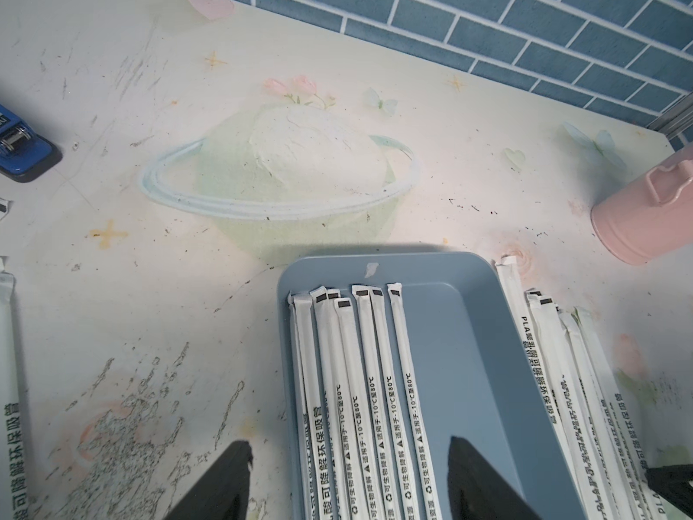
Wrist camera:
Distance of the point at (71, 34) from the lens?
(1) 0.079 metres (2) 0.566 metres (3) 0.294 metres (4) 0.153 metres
3
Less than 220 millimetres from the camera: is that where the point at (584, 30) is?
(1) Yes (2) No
2
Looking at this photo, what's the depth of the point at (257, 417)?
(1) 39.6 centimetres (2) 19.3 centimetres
2
